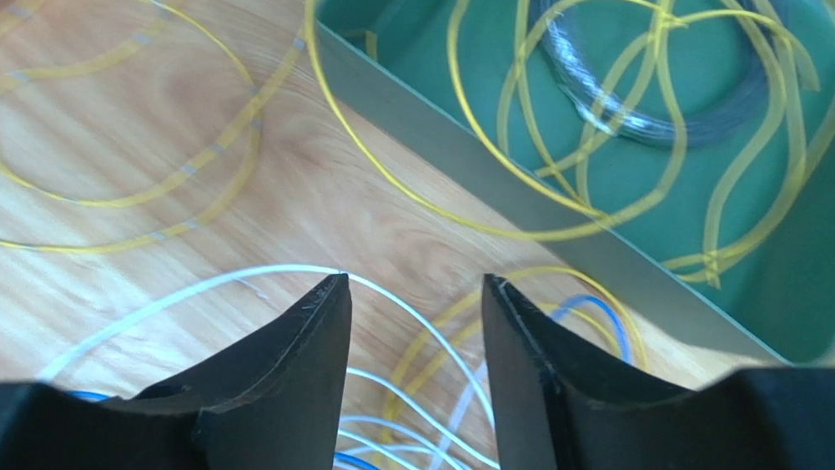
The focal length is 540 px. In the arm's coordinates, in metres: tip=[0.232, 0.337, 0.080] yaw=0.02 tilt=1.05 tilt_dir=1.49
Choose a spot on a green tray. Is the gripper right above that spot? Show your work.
Green tray: pixel (784, 296)
Spot straight below the gripper: (386, 297)
Offset right in the picture ≈ 0.148 m
Offset up in the picture ≈ -0.001 m
Picture right, in the arm's axes = (cos(yaw), sin(yaw)) = (cos(0.02), sin(0.02)) = (1.000, 0.020)
Picture up, in the arm's axes = (-sin(yaw), cos(yaw)) = (-0.020, 1.000)
Move = offset right × picture right + offset up × picture up = 0.148 × (1.000, 0.020) + (-0.001) × (-0.020, 1.000) = (0.148, 0.002) m
Target = tip + move = (0.232, 0.337) + (0.148, 0.002) = (0.380, 0.339) m
Length of the move = √(0.148² + 0.002²) = 0.148 m
Lined up (within 0.02 m)? 0.148 ≥ 0.02, so no
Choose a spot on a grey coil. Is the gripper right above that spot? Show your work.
Grey coil: pixel (710, 125)
Spot straight below the gripper: (386, 297)
Offset right in the picture ≈ 0.137 m
Offset up in the picture ≈ 0.073 m
Picture right, in the arm's axes = (cos(yaw), sin(yaw)) = (cos(0.02), sin(0.02)) = (1.000, 0.020)
Picture up, in the arm's axes = (-sin(yaw), cos(yaw)) = (-0.020, 1.000)
Move = offset right × picture right + offset up × picture up = 0.137 × (1.000, 0.020) + 0.073 × (-0.020, 1.000) = (0.136, 0.076) m
Target = tip + move = (0.232, 0.337) + (0.136, 0.076) = (0.368, 0.413) m
Length of the move = √(0.136² + 0.076²) = 0.156 m
Lined up (within 0.02 m)? 0.156 ≥ 0.02, so no
